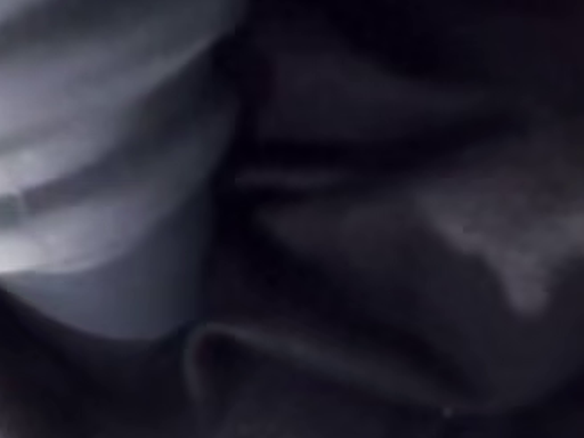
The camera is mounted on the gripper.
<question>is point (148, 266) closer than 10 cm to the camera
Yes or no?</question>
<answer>yes</answer>
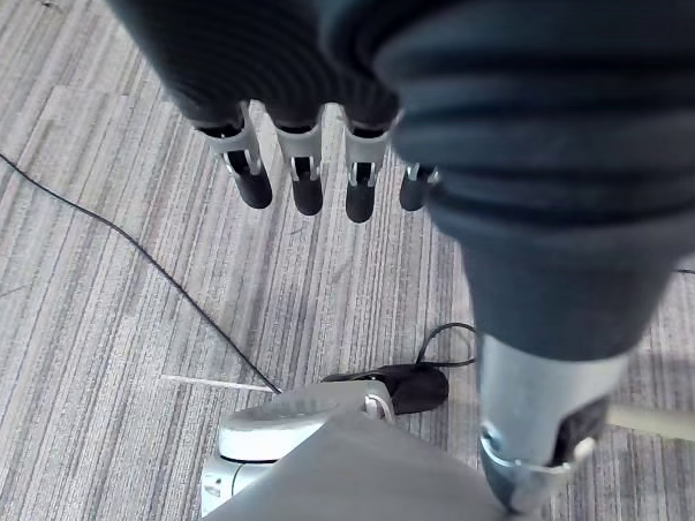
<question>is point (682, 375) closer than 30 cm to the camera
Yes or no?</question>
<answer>no</answer>
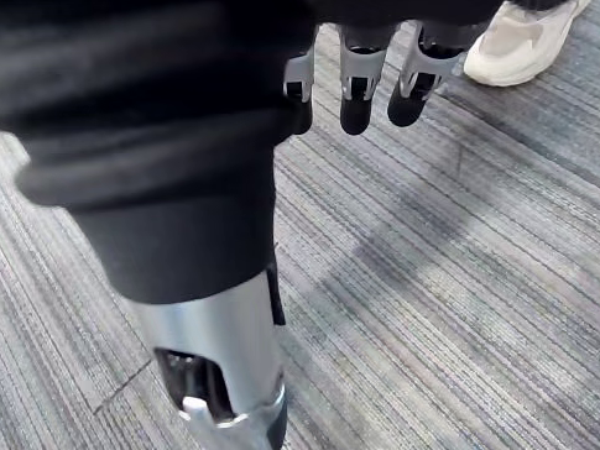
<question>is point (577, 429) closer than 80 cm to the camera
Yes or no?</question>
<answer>yes</answer>
